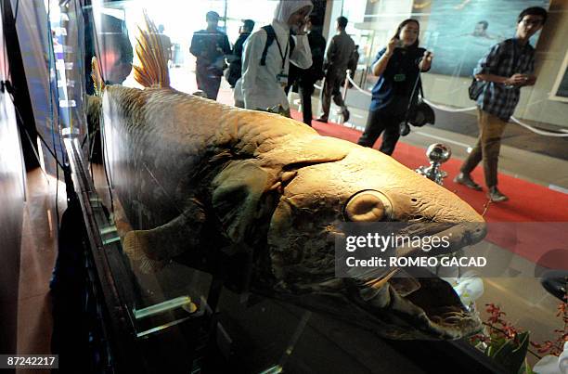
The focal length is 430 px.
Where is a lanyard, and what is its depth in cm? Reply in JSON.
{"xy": [280, 51], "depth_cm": 304.9}
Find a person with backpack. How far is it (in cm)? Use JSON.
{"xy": [500, 97], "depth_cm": 411.5}
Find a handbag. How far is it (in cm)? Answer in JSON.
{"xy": [418, 110], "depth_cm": 351.3}
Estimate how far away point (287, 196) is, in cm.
208.6
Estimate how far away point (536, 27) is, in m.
3.923
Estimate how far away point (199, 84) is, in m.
3.384
